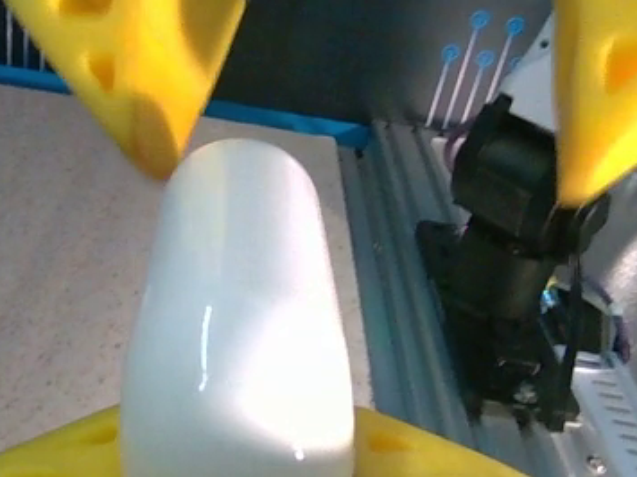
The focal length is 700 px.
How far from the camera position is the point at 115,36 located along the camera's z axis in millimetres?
101

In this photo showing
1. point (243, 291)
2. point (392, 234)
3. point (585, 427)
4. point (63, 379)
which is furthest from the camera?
point (392, 234)

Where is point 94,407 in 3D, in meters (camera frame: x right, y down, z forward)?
(-0.119, 0.090, 0.366)

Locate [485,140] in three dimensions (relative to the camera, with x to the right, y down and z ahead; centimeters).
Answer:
(9.8, -5.9, 42.8)

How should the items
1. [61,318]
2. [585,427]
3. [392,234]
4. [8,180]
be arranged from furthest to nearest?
[392,234], [8,180], [585,427], [61,318]

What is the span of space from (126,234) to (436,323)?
229 millimetres

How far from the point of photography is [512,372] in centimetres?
45.0

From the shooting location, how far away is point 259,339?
6.2 centimetres

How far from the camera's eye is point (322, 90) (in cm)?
75.2

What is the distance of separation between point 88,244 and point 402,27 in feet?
1.346

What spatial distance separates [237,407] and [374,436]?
0.028 meters

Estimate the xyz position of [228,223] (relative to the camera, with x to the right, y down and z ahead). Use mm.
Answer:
(-10, -2, 79)

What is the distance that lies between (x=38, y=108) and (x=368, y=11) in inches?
13.49

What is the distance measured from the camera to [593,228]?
17.06 inches

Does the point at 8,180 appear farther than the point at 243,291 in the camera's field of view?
Yes

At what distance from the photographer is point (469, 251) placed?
48.6 cm

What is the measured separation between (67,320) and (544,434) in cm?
28.9

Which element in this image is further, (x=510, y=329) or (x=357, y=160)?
(x=357, y=160)

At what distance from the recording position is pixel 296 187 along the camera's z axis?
90 millimetres

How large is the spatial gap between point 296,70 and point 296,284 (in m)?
0.693

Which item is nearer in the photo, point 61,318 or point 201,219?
point 201,219

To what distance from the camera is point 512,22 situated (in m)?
0.722

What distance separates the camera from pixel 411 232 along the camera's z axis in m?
0.589
